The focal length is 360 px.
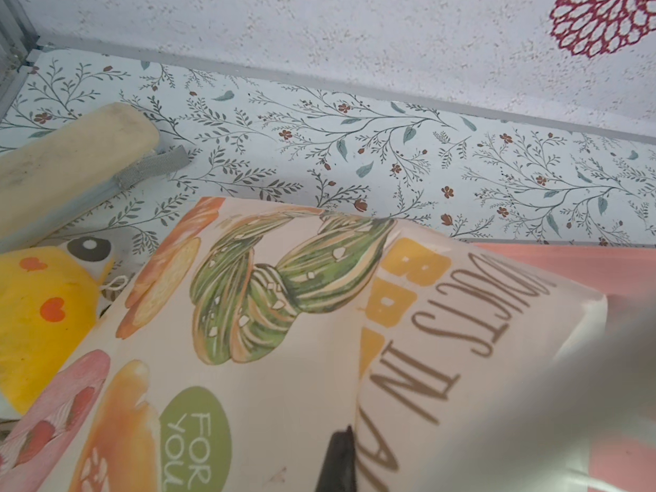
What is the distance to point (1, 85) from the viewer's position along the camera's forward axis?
1.503ft

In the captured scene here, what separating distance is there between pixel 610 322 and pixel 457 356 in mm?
70

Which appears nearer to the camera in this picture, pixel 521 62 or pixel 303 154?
pixel 303 154

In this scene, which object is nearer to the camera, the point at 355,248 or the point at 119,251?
the point at 355,248

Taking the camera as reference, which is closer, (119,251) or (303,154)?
(119,251)

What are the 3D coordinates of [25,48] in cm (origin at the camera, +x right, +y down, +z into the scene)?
(-37.9, -23.3, 48.1)

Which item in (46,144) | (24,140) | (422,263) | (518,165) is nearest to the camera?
(422,263)

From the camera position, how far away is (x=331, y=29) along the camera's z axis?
0.471 metres

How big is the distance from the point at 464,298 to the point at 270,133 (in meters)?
0.388

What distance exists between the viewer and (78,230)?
1.183 feet

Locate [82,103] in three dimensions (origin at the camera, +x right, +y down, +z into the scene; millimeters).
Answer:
(-277, -151, 430)

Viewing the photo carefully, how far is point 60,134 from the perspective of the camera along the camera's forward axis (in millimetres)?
355

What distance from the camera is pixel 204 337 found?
0.441 feet

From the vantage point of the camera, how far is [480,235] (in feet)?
1.365

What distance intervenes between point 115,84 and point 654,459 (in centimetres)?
69.2

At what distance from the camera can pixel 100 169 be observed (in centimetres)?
34.9

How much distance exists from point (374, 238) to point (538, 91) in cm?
54.4

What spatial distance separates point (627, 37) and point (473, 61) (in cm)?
20.4

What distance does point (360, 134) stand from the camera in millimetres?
462

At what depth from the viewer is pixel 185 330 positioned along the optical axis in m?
0.142

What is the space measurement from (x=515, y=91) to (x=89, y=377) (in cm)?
60.3

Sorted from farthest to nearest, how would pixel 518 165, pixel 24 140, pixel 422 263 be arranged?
pixel 518 165 > pixel 24 140 > pixel 422 263

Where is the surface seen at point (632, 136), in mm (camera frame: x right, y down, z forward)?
(500, -168, 546)
